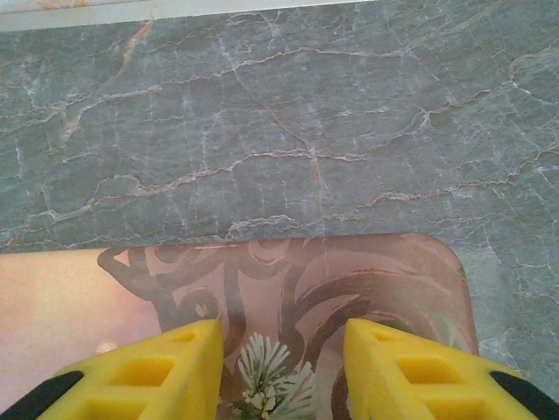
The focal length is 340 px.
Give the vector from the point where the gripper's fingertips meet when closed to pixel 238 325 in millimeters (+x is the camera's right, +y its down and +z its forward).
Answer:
(-14, 1, 10)

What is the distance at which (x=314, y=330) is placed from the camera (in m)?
0.101

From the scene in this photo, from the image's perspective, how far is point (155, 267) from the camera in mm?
110

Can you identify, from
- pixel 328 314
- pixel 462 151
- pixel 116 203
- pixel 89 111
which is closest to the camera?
pixel 328 314

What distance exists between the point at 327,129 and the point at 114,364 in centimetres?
16.8

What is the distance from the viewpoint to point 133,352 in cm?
7.2

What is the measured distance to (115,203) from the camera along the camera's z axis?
211 millimetres

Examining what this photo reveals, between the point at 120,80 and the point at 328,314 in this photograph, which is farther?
the point at 120,80

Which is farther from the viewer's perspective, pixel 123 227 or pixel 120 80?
pixel 120 80

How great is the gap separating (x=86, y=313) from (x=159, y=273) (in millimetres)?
27

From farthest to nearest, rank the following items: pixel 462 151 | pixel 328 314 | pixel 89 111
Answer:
pixel 89 111 → pixel 462 151 → pixel 328 314

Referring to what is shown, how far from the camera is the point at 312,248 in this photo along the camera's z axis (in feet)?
0.355

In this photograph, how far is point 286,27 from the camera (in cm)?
22.7

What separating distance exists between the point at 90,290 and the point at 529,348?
0.628 ft

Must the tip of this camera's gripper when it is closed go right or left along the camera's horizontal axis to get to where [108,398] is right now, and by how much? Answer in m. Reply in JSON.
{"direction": "left", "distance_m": 0.030}

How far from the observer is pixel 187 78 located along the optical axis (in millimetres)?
228

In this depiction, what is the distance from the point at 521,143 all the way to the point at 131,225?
229 millimetres

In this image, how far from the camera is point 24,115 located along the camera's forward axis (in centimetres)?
23.9

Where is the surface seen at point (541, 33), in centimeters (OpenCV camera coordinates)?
(15.3, -10.3, 20.1)

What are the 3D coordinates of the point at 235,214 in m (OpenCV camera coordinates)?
(-0.028, 0.004, 0.199)

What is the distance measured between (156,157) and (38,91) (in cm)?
11.2

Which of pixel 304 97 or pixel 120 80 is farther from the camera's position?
pixel 120 80

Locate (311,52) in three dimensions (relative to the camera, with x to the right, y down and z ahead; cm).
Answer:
(1.8, -10.0, 22.0)

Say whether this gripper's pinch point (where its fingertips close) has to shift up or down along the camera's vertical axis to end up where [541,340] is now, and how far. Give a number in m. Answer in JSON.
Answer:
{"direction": "down", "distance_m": 0.028}

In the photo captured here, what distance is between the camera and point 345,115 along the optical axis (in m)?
0.205

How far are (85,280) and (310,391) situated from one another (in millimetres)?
79

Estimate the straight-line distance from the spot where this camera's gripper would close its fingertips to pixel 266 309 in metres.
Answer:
0.012
